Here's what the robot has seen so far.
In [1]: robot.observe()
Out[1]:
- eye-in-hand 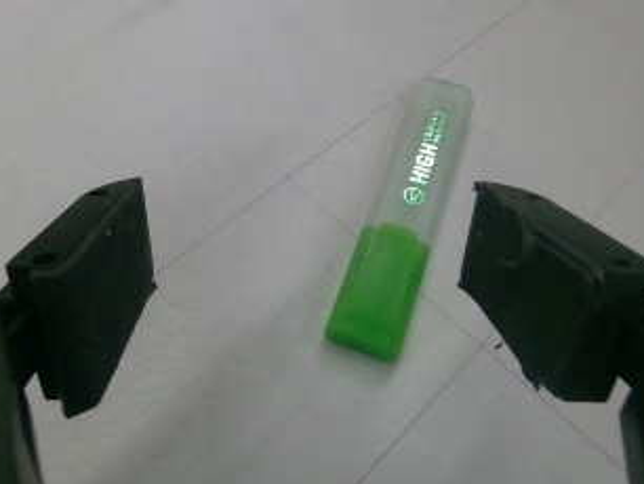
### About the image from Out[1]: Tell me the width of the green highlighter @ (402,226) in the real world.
24 mm wide.

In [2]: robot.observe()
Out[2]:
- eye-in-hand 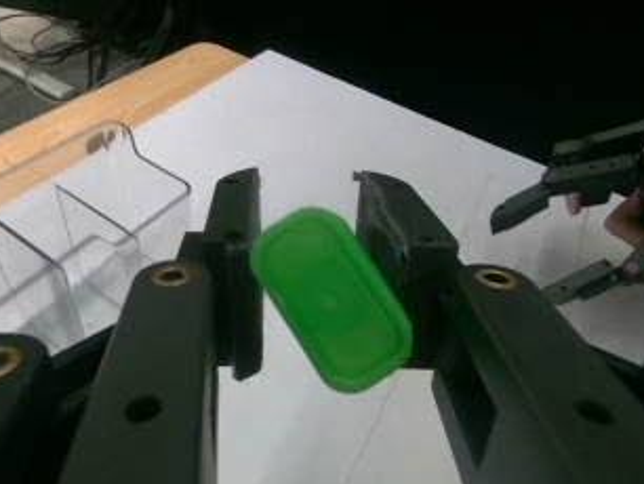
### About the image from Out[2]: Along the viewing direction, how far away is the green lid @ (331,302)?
Approximately 80 mm.

